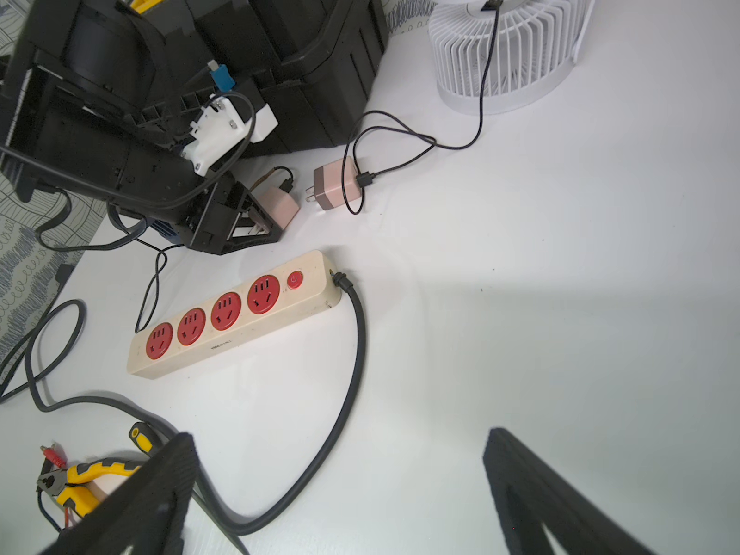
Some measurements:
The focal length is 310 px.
How far off is the pink plug adapter near x=280, y=208 from whoever took this picture? [mm]
Not visible? Then just say "None".
Answer: Estimated at 351 mm.
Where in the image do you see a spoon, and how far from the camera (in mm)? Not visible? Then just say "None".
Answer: None
What's the as-the-crow-flies distance from the cream power strip near x=234, y=314 to point x=596, y=212? [mm]
Not visible? Then just say "None".
Answer: Estimated: 313 mm.
what is distance of point x=623, y=398 to the camera
[mm]
Answer: Depth: 199 mm.
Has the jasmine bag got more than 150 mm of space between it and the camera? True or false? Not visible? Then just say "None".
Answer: None
